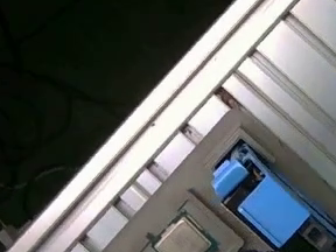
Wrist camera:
range the disk at 269,211 to the processor chip at 183,243 = 15.9 cm.
the surface at 247,74 z distance from camera = 35.9 cm.
further back: the disk at 269,211 or the processor chip at 183,243 = The processor chip.
